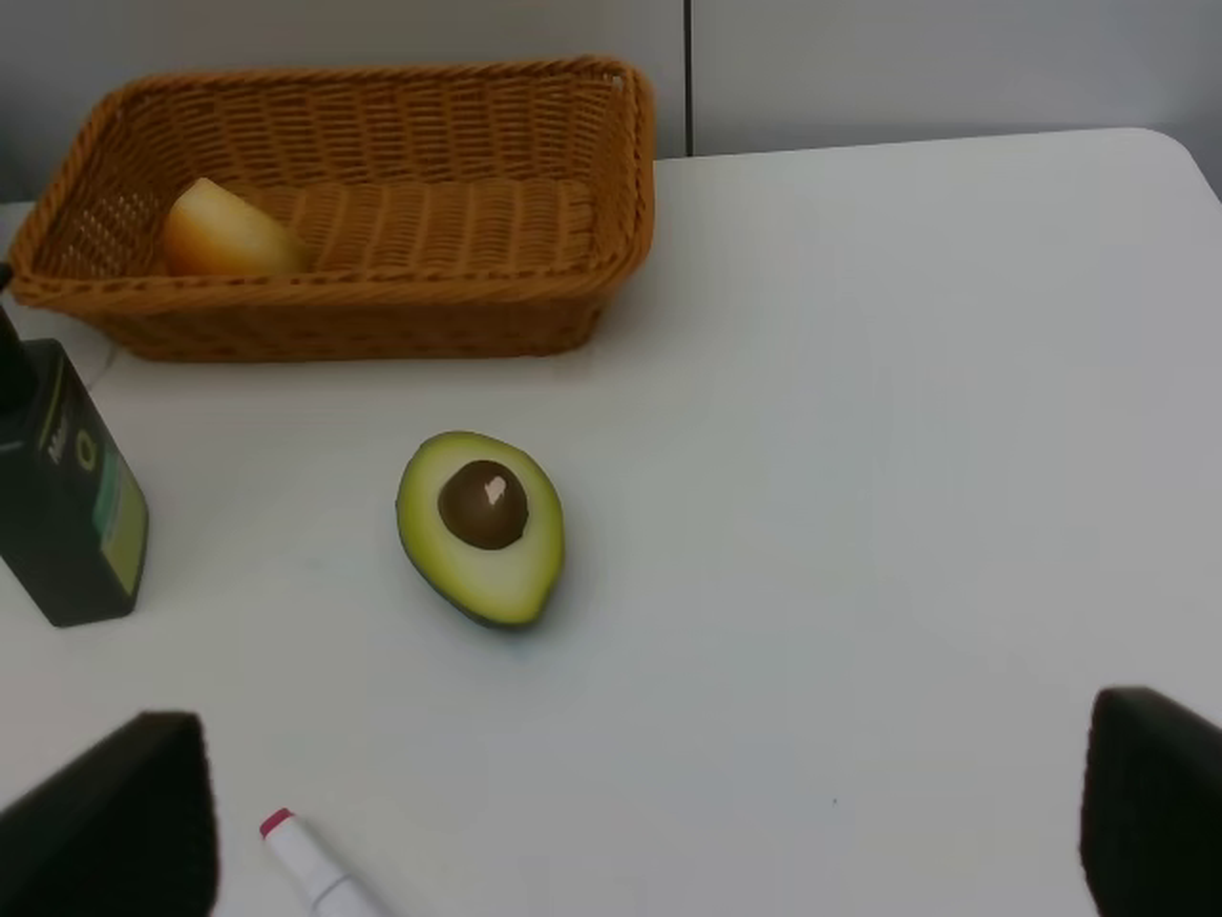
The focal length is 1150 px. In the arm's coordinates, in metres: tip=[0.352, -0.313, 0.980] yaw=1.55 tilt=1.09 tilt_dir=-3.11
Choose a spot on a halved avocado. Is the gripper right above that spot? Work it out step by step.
Halved avocado: pixel (484, 526)
Spot straight below the gripper: below the image
Gap right in the image ≈ -0.072 m
Gap up in the image ≈ 0.213 m
Image right, in the arm's axes = (cos(yaw), sin(yaw)) = (cos(1.55), sin(1.55)) = (0.021, 1.000)
Image up, in the arm's axes = (-sin(yaw), cos(yaw)) = (-1.000, 0.021)
Move = gap right × image right + gap up × image up = -0.072 × (0.021, 1.000) + 0.213 × (-1.000, 0.021) = (-0.215, -0.068) m
Goal = tip + move = (0.352, -0.313) + (-0.215, -0.068) = (0.137, -0.381) m
Distance to move = √((-0.215)² + (-0.068)²) = 0.225 m
Lined up (within 0.02 m)? 0.225 ≥ 0.02, so no
